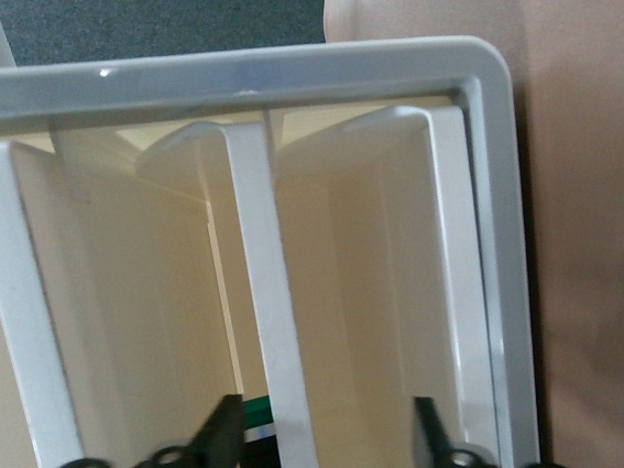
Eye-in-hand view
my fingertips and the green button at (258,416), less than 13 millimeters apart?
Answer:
no
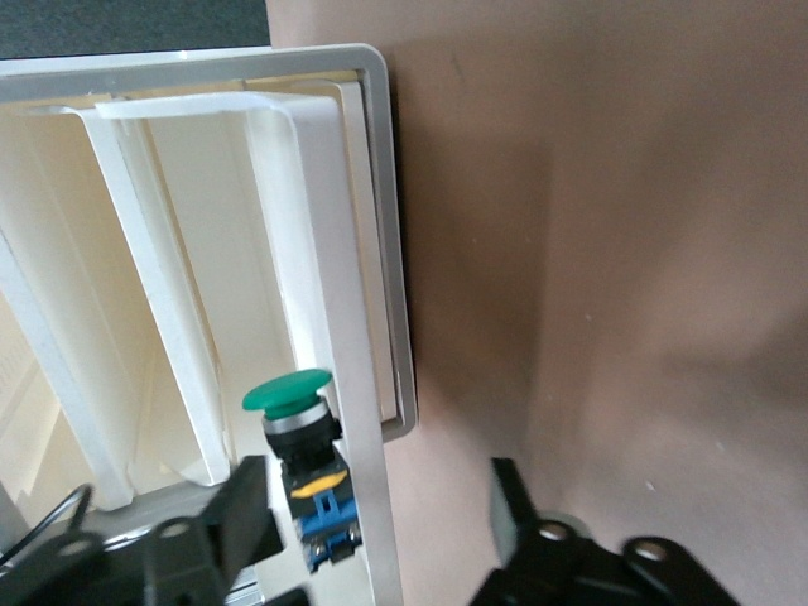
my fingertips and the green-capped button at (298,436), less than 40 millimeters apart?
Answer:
no
